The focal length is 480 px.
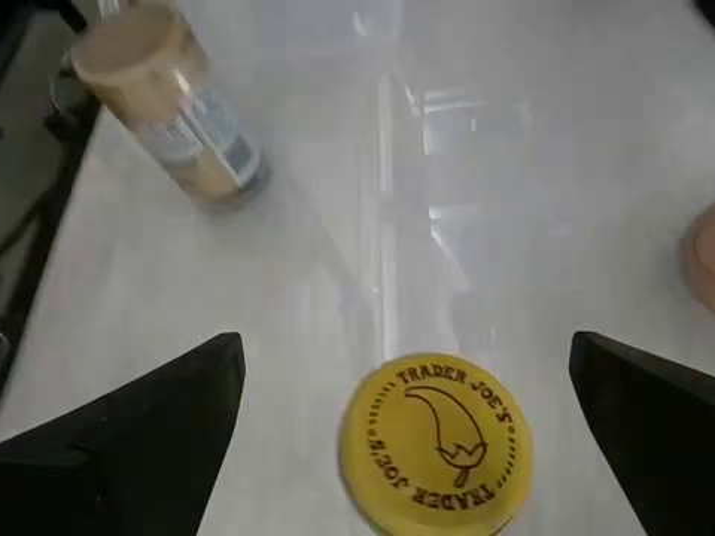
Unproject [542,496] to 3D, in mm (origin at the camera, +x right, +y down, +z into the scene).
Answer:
(81, 100, 207)

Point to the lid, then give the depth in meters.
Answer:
[435,445], 0.119 meters

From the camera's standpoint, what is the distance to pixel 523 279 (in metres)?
0.25

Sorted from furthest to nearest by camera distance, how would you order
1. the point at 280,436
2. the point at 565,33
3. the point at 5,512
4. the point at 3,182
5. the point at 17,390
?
the point at 3,182
the point at 565,33
the point at 17,390
the point at 280,436
the point at 5,512

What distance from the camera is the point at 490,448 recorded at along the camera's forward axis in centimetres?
11.8

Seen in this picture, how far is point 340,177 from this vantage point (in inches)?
12.33

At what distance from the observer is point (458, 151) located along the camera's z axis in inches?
11.85

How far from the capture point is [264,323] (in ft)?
0.91

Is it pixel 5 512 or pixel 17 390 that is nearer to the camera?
pixel 5 512

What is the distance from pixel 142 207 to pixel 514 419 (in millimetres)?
303

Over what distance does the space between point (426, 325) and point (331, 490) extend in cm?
9.4

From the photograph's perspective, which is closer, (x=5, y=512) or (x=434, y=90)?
(x=5, y=512)

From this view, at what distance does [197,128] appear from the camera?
0.847 ft

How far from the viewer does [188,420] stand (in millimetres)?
80

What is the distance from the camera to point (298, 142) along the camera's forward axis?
1.102 ft

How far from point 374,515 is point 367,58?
1.071 feet

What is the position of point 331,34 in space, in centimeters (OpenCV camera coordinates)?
(-2.0, -18.4, 38.0)

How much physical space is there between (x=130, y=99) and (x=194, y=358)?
191mm
